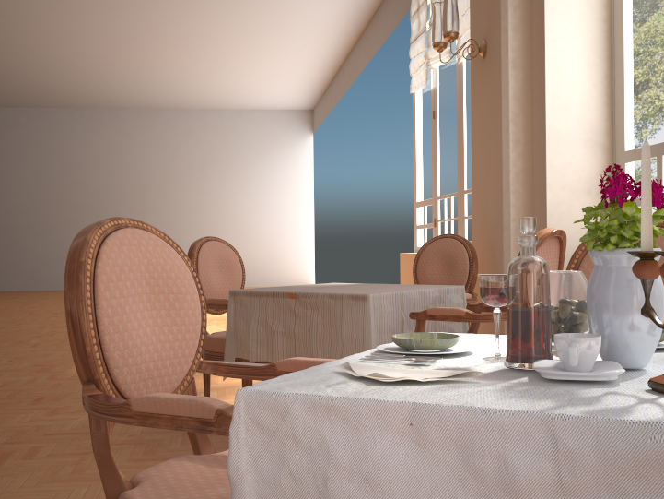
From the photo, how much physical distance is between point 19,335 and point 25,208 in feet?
33.3

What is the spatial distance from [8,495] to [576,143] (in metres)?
3.01

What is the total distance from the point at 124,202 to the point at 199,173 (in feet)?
5.78

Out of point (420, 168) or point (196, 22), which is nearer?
point (420, 168)

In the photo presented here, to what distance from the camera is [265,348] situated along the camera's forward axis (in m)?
3.55

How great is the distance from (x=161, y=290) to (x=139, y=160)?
55.8ft

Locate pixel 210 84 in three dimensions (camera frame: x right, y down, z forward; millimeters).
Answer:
(-2318, -3141, 15548)

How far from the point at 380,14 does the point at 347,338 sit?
8.07 m

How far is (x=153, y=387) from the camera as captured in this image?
1.63 meters

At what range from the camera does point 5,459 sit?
3.37 metres

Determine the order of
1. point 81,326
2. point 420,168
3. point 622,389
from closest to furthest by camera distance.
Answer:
point 622,389
point 81,326
point 420,168

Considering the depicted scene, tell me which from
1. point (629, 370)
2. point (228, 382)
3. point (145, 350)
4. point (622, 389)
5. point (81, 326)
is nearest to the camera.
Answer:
point (622, 389)

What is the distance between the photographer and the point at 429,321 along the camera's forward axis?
357cm

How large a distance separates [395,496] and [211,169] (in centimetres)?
1769

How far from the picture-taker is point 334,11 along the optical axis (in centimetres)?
1089

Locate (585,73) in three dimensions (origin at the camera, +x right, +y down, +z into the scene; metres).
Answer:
(1.27, -0.88, 4.11)

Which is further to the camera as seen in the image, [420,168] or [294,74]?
[294,74]

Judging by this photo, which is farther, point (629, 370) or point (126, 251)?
point (126, 251)

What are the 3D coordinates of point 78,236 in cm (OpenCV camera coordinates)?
(-49, -2, 158)

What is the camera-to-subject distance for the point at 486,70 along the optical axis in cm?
451

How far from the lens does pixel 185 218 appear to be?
59.8 ft

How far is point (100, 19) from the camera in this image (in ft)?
36.4

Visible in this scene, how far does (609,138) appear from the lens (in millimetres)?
4127
